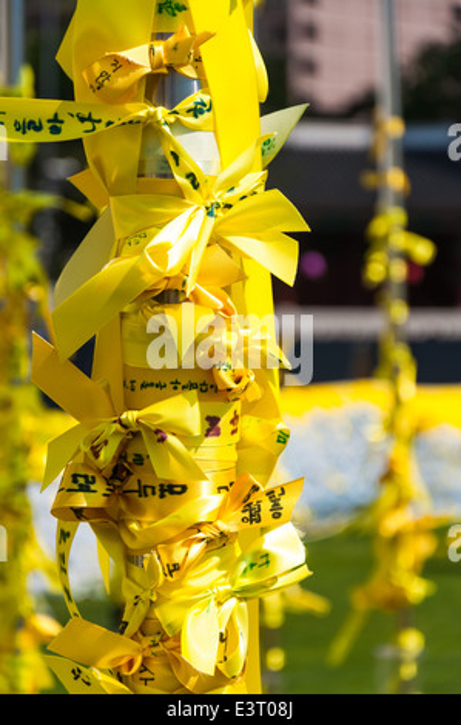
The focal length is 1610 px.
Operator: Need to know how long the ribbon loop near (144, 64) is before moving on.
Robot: 10 cm
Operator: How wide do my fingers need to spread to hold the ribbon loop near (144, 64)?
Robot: 2 cm
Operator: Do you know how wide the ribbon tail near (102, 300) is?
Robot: 3 cm
